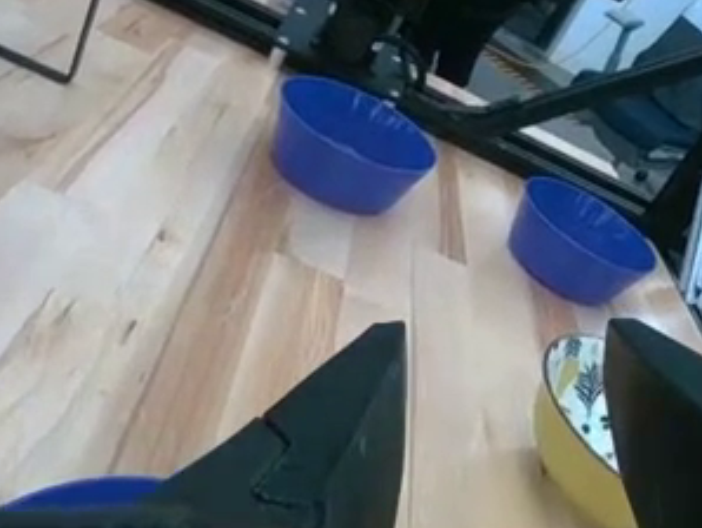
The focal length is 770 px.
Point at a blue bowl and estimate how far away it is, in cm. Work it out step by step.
Position in the image: (557, 243)
Edges: (518, 211), (634, 280)
Size in pixels = √((634 − 518)² + (280 − 211)²) = 135 px
True size ≈ 10.0 cm
Depth = focal length × true size ÷ size in pixels = 770 × 10.0 ÷ 135 = 57.0 cm
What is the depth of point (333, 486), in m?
0.062
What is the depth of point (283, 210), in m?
0.484
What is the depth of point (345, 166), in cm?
49.5
